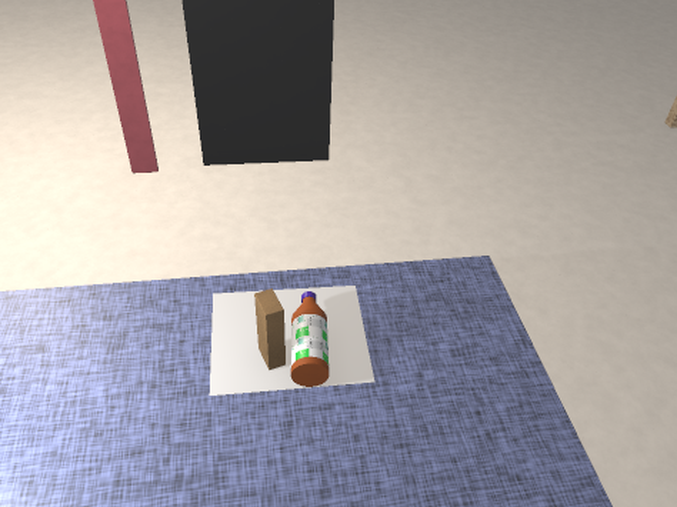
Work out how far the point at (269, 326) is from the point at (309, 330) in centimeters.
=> 9.3
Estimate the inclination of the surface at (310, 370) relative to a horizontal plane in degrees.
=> 88
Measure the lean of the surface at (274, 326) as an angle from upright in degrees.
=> 0
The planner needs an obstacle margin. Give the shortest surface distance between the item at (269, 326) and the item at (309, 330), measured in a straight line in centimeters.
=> 1.0
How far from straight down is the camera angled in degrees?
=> 49
